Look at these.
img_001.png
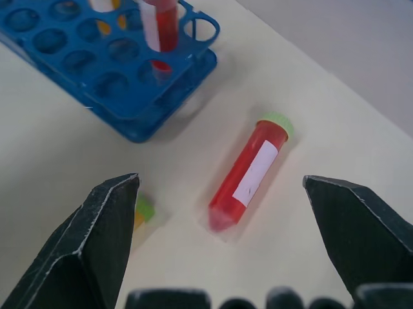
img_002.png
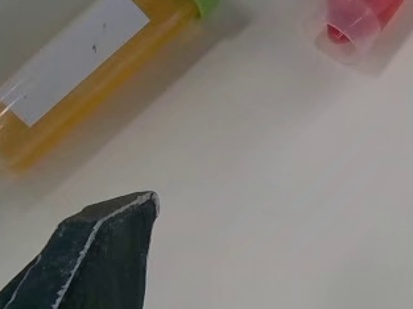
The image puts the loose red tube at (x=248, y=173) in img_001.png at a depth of 221 mm.
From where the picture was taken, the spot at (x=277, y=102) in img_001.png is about 271 mm away.
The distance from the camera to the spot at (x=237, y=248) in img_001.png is 218 mm.
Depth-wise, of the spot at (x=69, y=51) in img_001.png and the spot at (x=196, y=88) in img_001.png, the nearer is the spot at (x=69, y=51) in img_001.png.
